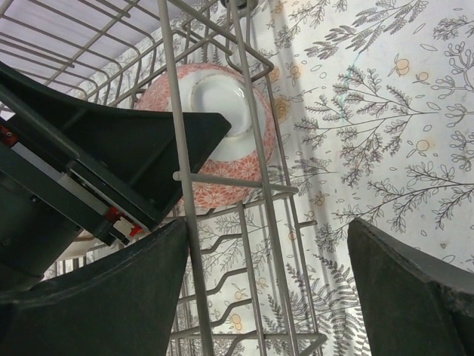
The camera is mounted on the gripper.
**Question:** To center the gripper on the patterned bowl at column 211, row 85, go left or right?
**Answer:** Hmm, left.

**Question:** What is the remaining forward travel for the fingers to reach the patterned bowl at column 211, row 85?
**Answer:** 106 millimeters ahead.

